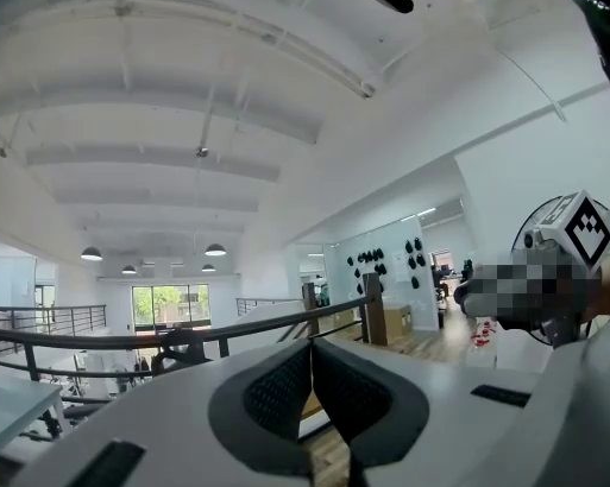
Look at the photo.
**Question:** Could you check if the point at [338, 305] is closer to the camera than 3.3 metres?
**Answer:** Yes

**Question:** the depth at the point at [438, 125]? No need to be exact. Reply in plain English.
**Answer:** About 1.2 metres from the camera.

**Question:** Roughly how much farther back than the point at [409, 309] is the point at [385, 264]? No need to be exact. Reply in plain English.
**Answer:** The point at [385, 264] sits 0.6 metres further back.

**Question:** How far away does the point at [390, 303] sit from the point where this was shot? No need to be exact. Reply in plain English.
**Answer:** Roughly 3.6 metres.

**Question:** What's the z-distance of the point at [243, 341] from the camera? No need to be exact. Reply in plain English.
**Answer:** 2.1 metres or so.

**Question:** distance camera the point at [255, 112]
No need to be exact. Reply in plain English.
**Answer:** I'd estimate 2.2 metres.

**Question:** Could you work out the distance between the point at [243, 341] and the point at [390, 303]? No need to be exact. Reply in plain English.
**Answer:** 3.1 metres

